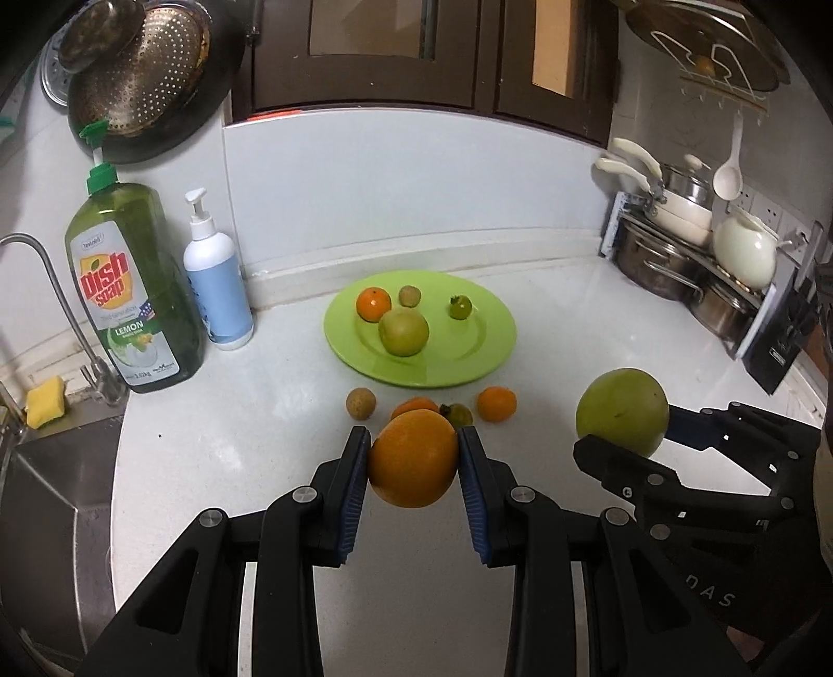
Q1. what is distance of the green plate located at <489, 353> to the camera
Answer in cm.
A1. around 33.7cm

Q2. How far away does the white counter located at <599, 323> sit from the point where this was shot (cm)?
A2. around 42.5cm

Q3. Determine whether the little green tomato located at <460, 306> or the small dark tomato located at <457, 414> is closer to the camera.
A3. the small dark tomato

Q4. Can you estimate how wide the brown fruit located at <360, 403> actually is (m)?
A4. around 0.028m

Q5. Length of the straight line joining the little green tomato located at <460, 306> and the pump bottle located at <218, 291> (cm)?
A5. around 27.9cm

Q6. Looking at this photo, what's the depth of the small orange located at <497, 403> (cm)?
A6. around 27.2cm

